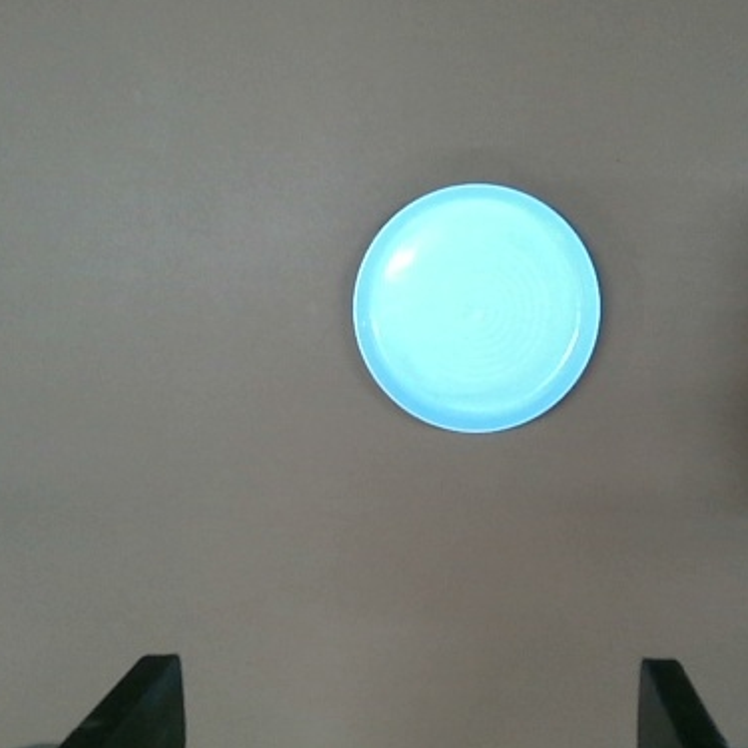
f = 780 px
Query: Ignore everything else; how wide is the light blue plate, in metres?
Result: 0.186
Query: Where along the depth axis is the light blue plate, counting from the camera, in metres?
Result: 0.592
